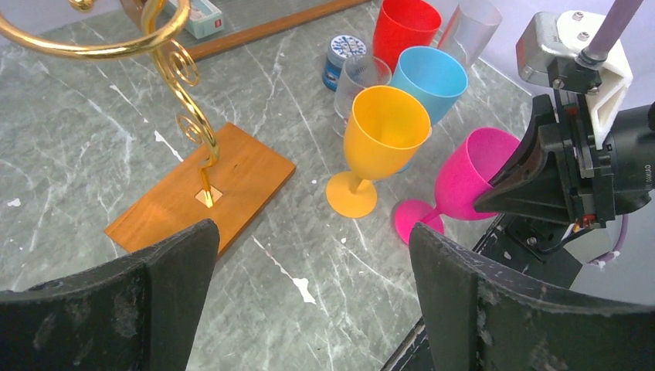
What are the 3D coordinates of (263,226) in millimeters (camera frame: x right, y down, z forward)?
(-81, 49, 428)

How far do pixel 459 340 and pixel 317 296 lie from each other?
31.8cm

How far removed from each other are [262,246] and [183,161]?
15.0cm

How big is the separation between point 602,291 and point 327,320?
39.2cm

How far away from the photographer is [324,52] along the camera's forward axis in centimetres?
61.6

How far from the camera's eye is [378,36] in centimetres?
45.2

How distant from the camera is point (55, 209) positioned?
39.4 cm

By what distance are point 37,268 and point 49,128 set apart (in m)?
0.20

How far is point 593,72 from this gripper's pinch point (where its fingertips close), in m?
0.17

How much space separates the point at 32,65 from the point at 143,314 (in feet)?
1.97

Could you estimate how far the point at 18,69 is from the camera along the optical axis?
0.48m

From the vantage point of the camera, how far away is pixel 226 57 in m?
0.57

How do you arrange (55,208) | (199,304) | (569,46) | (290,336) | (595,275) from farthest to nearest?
(595,275) > (55,208) > (290,336) > (569,46) > (199,304)

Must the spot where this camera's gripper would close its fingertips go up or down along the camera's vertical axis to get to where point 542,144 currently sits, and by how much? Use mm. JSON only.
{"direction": "up", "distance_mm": 46}

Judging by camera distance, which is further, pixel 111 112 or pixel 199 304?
pixel 111 112

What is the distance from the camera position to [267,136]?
0.50 meters

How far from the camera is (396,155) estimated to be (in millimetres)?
327

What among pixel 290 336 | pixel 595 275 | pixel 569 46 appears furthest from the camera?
pixel 595 275

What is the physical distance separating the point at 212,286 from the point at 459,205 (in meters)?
0.29

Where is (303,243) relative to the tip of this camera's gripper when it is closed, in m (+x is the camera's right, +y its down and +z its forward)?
(-0.023, 0.053, 0.277)

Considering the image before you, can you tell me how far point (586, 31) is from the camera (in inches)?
7.17

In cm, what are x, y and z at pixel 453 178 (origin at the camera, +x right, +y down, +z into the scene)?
(12.7, -0.9, 33.3)

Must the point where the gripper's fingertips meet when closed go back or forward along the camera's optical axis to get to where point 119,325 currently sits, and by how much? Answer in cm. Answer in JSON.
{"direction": "back", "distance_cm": 7.1}

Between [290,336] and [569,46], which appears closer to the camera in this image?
[569,46]

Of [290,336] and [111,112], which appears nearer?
[290,336]

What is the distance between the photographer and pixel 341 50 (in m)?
0.52

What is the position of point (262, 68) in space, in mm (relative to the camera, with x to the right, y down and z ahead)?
(-110, -203, 568)
